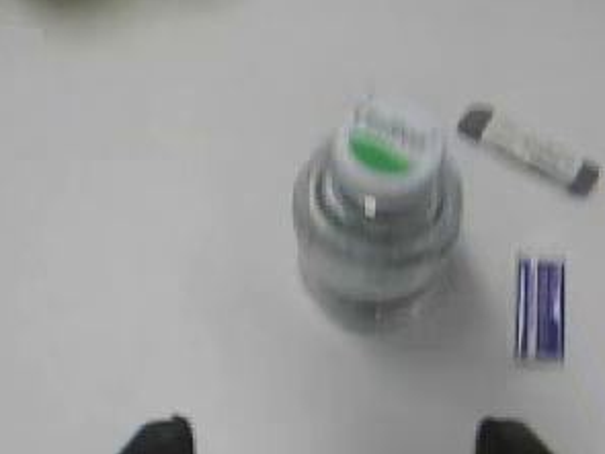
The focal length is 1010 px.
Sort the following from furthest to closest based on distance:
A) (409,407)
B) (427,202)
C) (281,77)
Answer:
(281,77), (409,407), (427,202)

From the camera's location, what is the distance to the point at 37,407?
0.430 m

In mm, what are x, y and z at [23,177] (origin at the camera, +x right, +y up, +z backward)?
(-126, 22, -456)

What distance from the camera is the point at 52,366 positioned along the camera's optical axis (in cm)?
43.4

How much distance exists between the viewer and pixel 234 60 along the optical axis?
0.468 meters

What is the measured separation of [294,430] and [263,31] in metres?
0.183

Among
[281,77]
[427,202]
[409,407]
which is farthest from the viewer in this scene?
[281,77]

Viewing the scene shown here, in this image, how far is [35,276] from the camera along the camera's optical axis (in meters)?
0.444

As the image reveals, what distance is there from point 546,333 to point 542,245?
0.135ft

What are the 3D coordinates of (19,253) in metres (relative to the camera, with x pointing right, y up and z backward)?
(-0.125, -0.012, -0.447)

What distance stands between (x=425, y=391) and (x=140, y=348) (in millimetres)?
123

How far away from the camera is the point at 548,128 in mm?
455

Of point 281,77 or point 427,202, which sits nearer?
point 427,202

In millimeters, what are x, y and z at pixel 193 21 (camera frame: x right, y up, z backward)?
(-51, 96, -474)

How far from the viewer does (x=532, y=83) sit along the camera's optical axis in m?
0.460

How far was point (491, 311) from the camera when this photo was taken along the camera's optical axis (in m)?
0.434

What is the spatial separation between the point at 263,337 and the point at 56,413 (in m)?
0.093

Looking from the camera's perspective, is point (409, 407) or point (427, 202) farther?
point (409, 407)

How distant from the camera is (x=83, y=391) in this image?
1.414ft

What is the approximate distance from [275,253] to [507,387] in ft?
0.375

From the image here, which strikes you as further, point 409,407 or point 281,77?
point 281,77

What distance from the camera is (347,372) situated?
429mm

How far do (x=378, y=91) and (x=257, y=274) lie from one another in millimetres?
101
